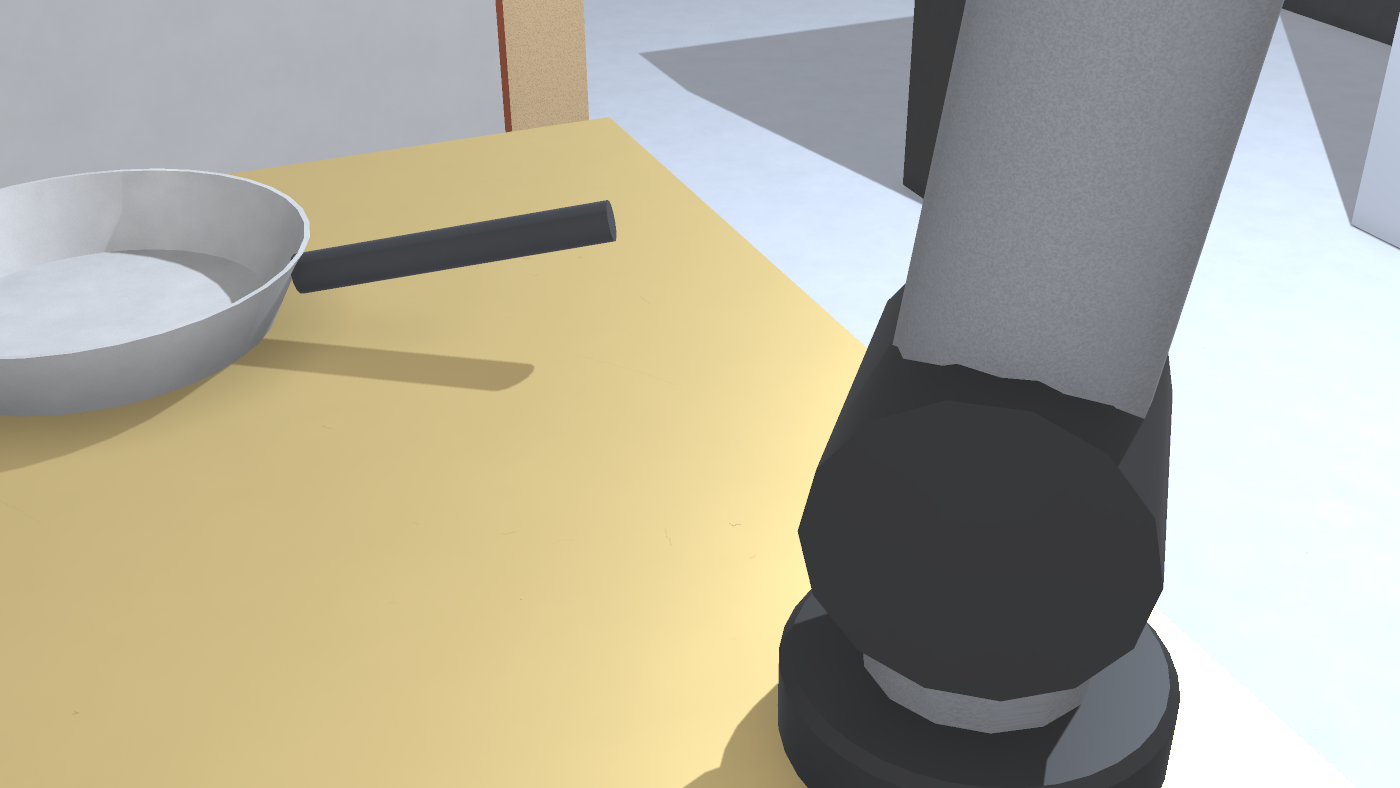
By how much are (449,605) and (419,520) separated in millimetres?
64

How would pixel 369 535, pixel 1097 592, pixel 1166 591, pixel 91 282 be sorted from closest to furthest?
pixel 1097 592 < pixel 369 535 < pixel 91 282 < pixel 1166 591

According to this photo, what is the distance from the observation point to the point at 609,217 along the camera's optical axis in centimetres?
76.9

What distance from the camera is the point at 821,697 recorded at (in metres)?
0.500

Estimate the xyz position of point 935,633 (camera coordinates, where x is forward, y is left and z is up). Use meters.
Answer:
(0.449, -0.071, -0.072)

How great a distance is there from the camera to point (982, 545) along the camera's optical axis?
0.429 m

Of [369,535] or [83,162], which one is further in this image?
[83,162]

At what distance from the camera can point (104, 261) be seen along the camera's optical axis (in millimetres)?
880

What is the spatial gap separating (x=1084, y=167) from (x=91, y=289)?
64.3cm

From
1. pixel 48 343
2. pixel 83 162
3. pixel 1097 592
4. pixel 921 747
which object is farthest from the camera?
pixel 83 162

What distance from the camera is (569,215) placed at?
0.767 meters

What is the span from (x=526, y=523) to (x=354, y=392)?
0.152 meters

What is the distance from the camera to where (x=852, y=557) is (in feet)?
1.459

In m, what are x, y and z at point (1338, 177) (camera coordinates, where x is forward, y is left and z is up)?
(2.850, -1.224, 0.415)

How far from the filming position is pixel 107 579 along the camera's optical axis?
2.027 feet

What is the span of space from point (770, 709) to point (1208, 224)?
24.2 centimetres

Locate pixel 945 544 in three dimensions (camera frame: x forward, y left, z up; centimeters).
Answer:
(43.3, -7.1, -4.4)

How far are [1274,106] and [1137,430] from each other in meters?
3.051

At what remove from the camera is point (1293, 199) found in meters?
2.758

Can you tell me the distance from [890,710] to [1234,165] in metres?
2.663

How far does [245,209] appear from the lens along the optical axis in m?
0.877

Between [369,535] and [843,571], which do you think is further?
[369,535]
